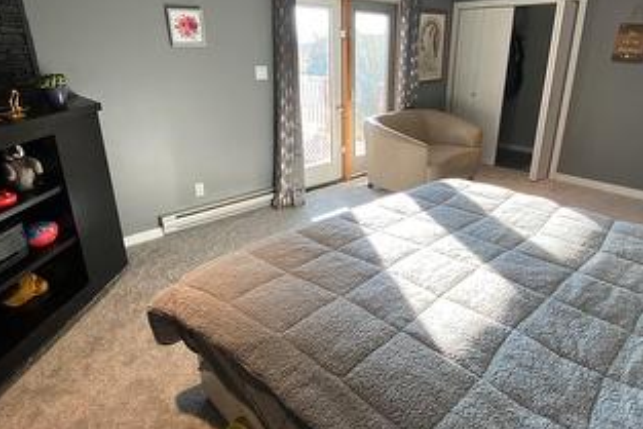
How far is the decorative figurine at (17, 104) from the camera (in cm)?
196.3
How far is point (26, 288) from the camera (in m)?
2.104
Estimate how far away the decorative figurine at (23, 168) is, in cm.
201.4
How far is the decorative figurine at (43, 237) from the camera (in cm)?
209.8
